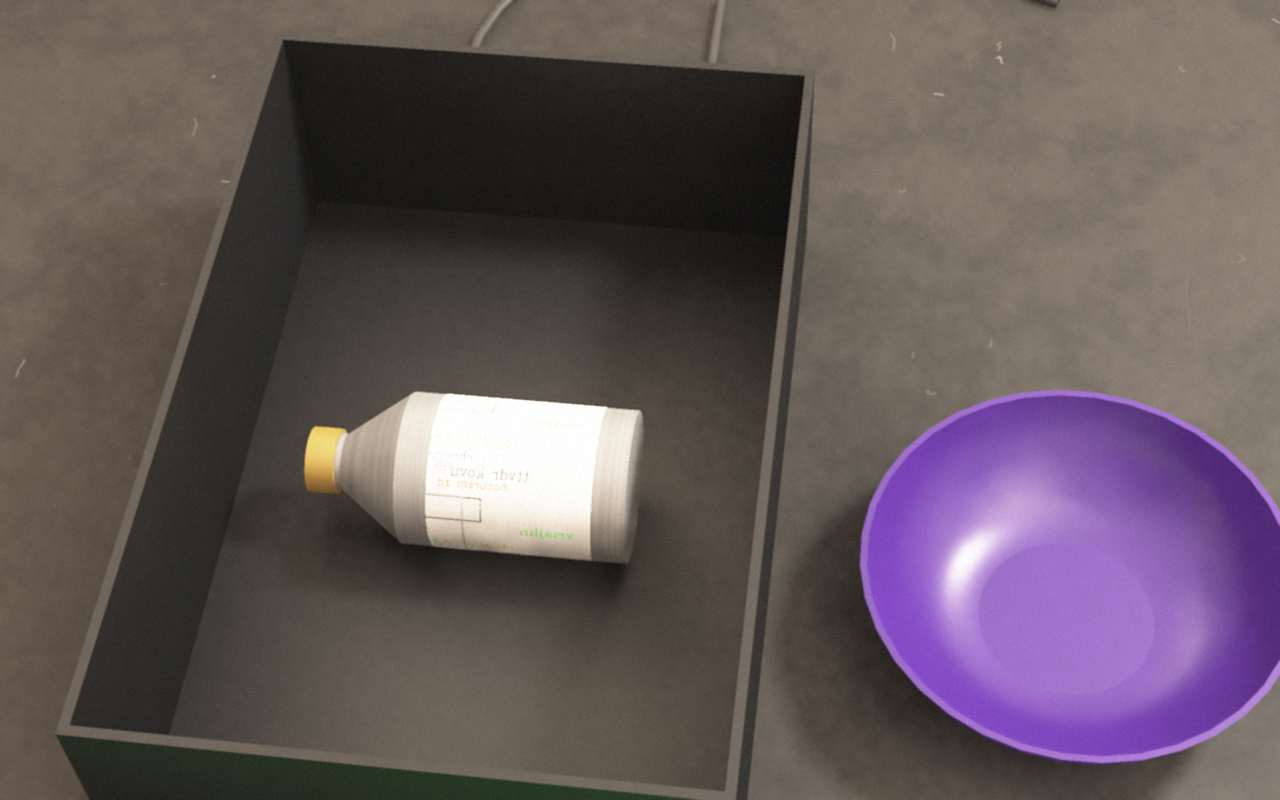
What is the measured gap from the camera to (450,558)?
39.92 inches

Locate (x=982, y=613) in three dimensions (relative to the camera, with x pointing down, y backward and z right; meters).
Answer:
(0.096, -0.987, 0.154)

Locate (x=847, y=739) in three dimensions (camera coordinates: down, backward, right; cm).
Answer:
(14.8, -95.6, 9.1)

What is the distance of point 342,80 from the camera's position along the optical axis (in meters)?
1.071

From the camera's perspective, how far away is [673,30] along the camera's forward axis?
4.001 feet

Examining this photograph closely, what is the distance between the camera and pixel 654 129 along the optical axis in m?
1.072

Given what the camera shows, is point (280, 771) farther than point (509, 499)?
No

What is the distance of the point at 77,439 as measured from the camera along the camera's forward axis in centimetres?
106.4

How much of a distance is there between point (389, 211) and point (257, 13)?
175 millimetres

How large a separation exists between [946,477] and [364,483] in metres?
0.265

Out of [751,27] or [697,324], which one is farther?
[751,27]

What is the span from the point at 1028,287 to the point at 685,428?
0.637ft

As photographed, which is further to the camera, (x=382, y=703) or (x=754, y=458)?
(x=754, y=458)

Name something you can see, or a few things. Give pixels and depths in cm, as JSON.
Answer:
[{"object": "bottle", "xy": [491, 474], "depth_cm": 96.4}]

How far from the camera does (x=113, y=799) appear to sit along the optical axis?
87.6 cm

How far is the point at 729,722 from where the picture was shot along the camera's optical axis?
37.77 inches

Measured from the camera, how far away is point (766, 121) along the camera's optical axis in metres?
1.057

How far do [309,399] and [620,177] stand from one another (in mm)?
191
